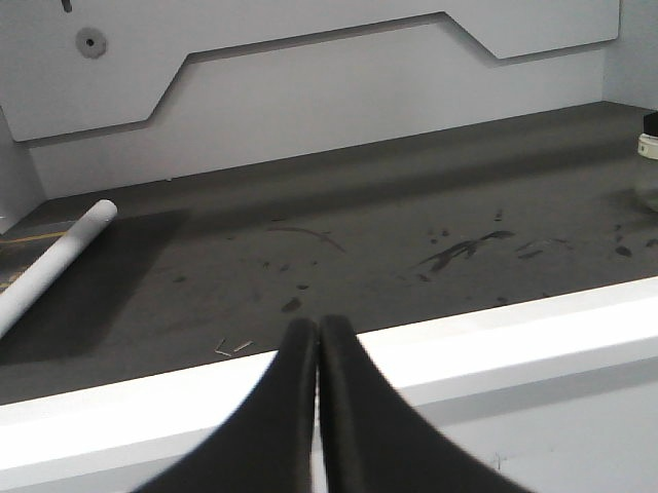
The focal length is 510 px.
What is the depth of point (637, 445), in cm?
40.7
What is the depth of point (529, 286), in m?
0.472
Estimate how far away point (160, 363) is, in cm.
45.0
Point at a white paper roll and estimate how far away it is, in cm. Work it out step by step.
Location: (57, 262)
Opposite edges: (41, 256), (60, 274)
Size in the image = √((60 − 41)² + (274 − 256)²) = 26 px
True size ≈ 3.2 cm
Depth = focal length × true size ÷ size in the image = 510 × 3.2 ÷ 26 = 62.8 cm
